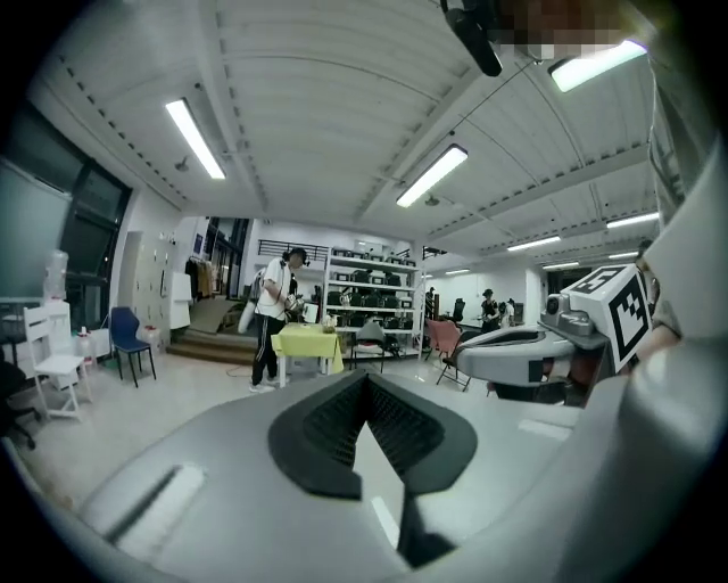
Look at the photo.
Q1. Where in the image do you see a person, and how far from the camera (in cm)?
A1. <270, 319>, 187 centimetres

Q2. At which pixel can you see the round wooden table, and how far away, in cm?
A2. I don't see the round wooden table anywhere in the frame.

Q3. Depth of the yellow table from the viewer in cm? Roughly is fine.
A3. 168 centimetres

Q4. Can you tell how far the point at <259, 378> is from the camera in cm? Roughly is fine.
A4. 176 centimetres

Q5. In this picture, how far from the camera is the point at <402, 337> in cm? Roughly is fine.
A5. 386 centimetres

